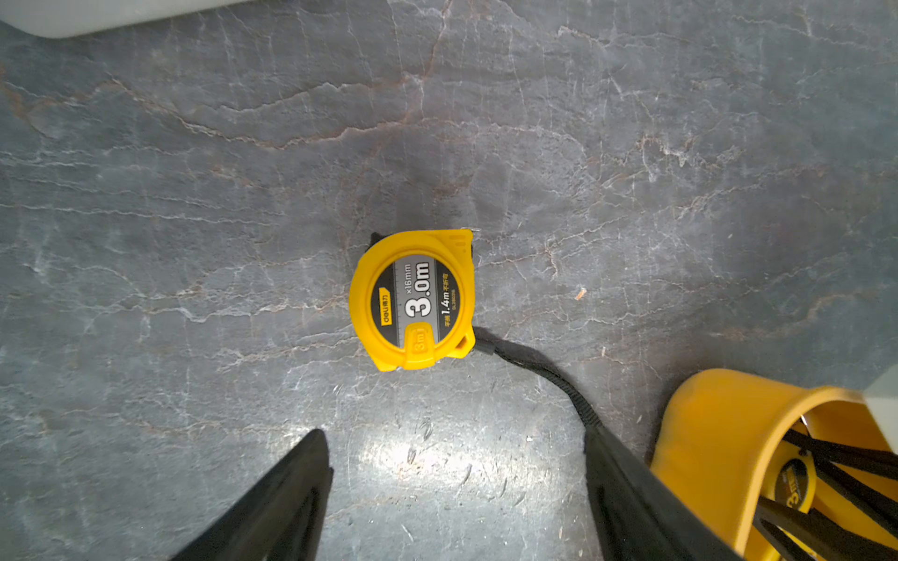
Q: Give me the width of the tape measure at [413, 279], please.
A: My estimate is 5.6 centimeters.
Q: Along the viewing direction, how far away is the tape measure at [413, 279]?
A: 13.9 centimeters or so.
